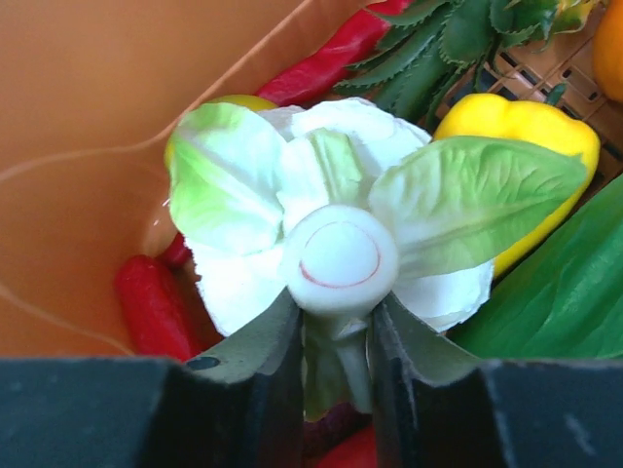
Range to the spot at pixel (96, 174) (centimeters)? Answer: Its depth is about 20.9 cm.
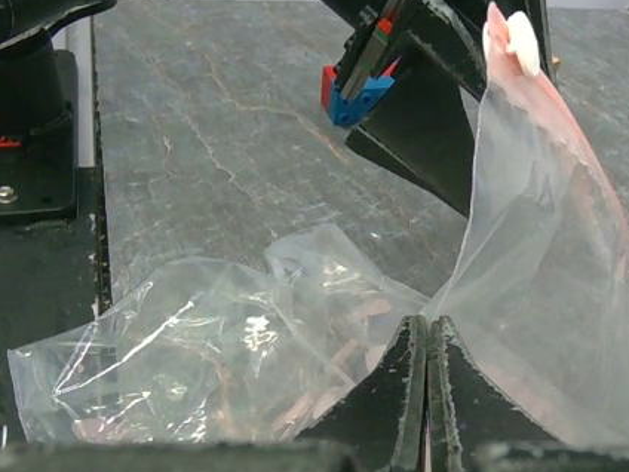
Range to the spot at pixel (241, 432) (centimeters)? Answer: Its depth is about 30.3 cm.
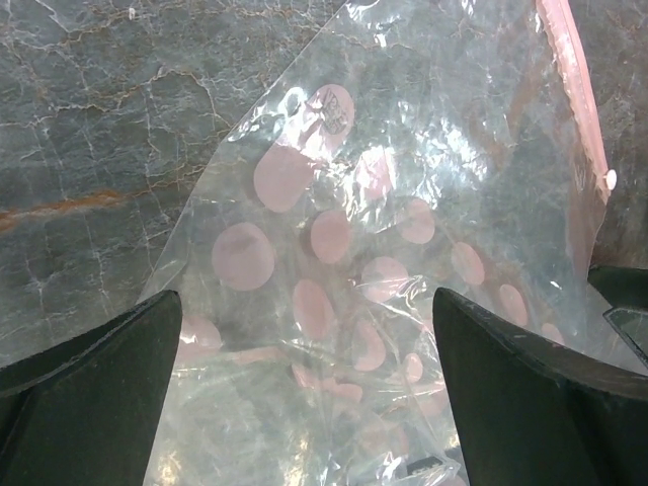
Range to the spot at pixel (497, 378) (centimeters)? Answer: Its depth is about 9.9 cm.
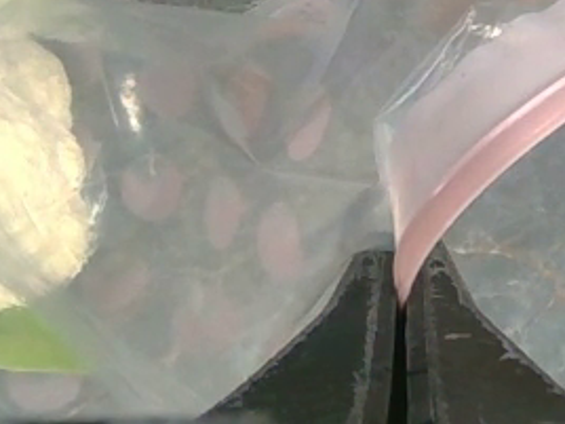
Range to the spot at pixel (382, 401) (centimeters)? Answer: Its depth is about 8.4 cm.
